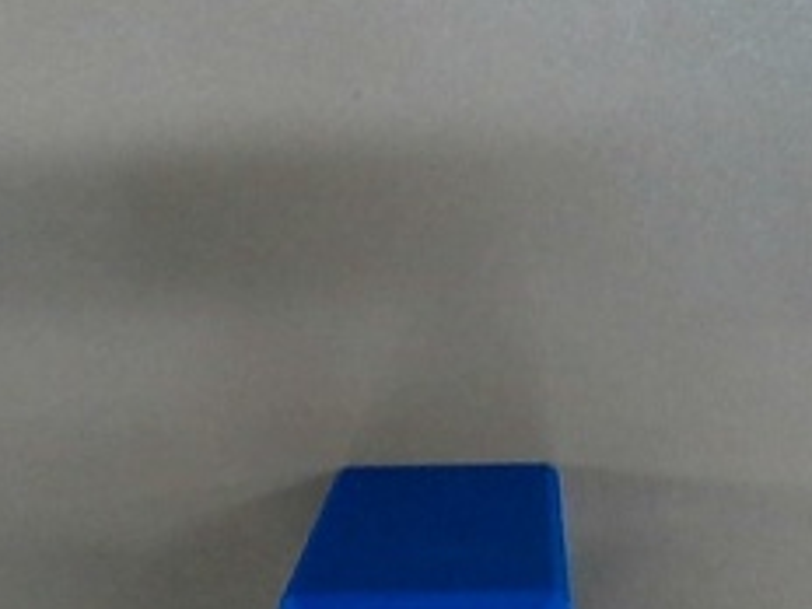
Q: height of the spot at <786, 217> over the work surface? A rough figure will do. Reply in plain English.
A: It's 0 inches up.
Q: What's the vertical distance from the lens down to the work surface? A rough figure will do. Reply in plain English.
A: It's 10 inches up.
